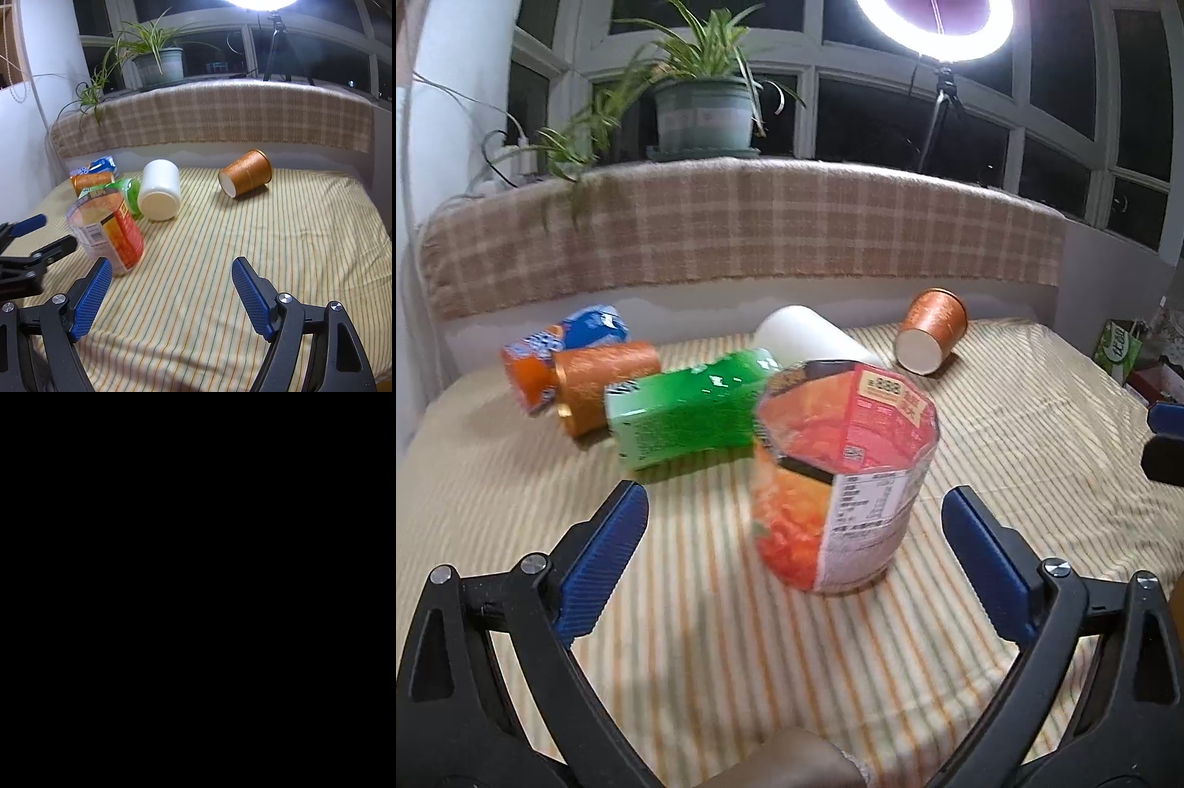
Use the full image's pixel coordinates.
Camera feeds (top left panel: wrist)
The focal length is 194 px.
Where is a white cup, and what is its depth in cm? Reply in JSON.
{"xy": [160, 194], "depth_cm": 28.7}
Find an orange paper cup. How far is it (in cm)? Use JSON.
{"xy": [246, 177], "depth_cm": 30.6}
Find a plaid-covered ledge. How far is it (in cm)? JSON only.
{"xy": [207, 113], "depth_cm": 37.4}
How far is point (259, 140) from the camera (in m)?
0.375
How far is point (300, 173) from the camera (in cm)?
34.6
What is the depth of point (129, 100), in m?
0.404
